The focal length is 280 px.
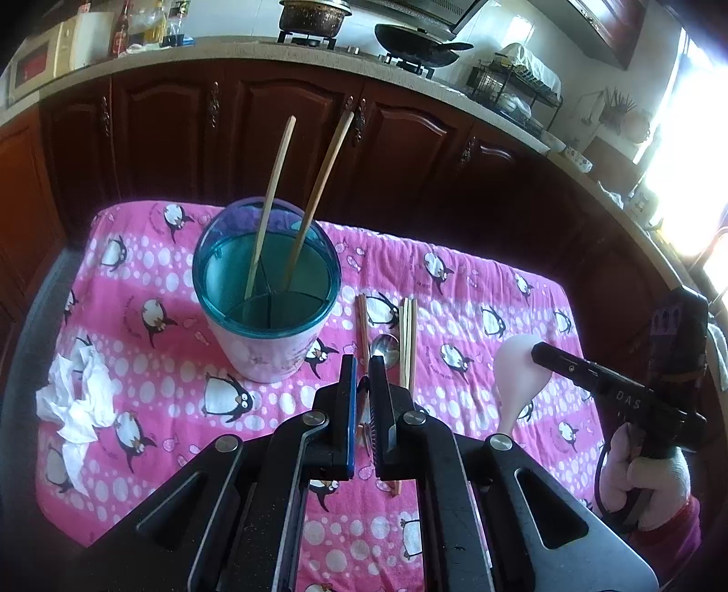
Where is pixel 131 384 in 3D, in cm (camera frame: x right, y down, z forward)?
(-23.6, 8.9, 20.8)

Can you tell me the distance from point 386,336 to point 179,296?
256 mm

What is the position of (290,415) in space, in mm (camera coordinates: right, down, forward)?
(-68, 115, 253)

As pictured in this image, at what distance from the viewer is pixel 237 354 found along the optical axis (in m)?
0.216

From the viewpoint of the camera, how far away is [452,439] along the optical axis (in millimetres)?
68

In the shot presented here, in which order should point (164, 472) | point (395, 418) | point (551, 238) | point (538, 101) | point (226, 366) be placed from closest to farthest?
point (395, 418), point (164, 472), point (226, 366), point (551, 238), point (538, 101)

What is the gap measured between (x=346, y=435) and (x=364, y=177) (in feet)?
3.068

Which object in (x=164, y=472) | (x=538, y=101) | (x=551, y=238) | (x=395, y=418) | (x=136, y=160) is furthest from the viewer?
(x=538, y=101)

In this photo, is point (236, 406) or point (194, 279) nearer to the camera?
point (194, 279)

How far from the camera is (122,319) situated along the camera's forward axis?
239 mm

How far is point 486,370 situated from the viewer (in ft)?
1.186

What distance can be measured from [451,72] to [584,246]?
3.485ft

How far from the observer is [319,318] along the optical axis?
8.02 inches

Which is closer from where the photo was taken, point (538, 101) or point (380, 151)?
point (380, 151)

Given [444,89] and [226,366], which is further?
[444,89]

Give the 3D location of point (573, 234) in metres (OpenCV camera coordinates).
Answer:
(0.782, -0.233, 0.791)

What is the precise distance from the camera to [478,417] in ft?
1.007

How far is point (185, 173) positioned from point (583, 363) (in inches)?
41.02

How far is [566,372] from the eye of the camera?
164 mm

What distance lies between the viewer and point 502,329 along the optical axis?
42.0cm

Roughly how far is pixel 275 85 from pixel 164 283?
0.654 m

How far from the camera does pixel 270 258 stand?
0.247 m

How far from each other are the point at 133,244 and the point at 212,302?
0.213m
